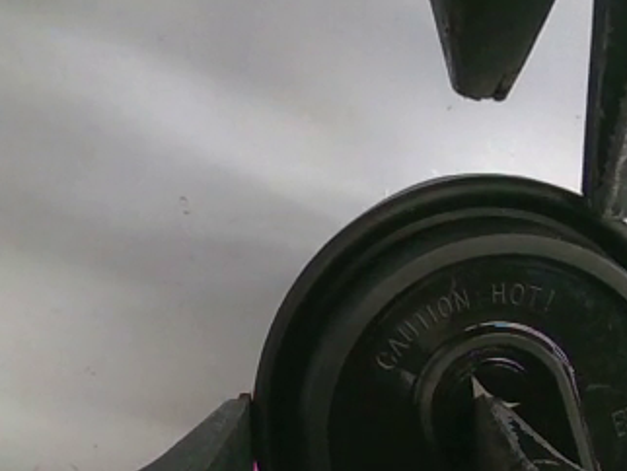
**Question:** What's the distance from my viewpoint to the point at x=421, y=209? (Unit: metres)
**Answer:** approximately 0.139 m

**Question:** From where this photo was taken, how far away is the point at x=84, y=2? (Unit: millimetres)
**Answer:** approximately 239 mm

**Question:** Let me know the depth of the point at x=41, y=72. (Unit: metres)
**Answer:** approximately 0.235 m

